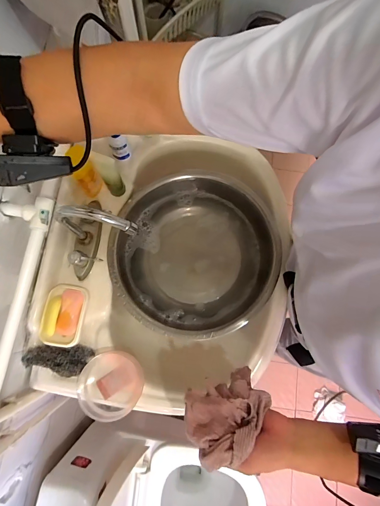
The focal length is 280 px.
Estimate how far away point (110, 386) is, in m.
0.534
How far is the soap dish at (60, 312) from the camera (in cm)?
57.3
